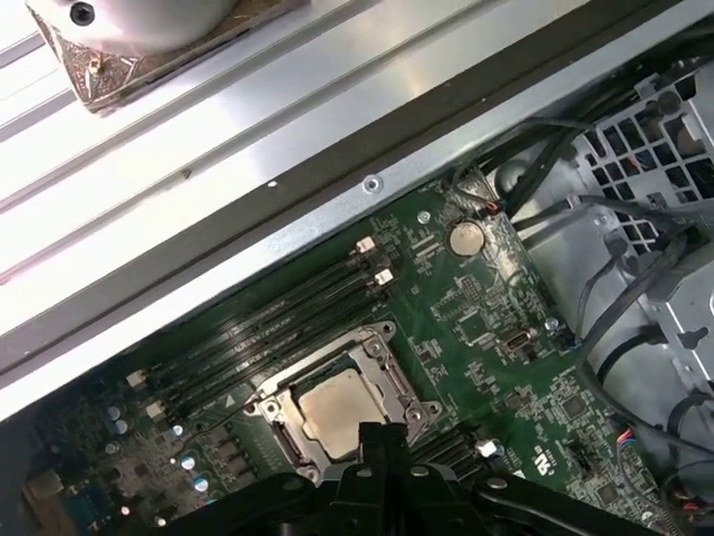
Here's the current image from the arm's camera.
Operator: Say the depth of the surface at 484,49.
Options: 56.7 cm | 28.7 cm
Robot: 28.7 cm
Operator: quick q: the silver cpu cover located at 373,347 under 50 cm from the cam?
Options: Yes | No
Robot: Yes
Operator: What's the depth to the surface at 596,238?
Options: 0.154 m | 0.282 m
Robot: 0.282 m
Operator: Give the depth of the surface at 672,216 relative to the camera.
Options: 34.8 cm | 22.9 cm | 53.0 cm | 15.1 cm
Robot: 22.9 cm
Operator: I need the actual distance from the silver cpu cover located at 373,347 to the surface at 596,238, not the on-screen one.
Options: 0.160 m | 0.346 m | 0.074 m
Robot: 0.160 m
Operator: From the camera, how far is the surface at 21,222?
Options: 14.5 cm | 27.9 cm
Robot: 27.9 cm
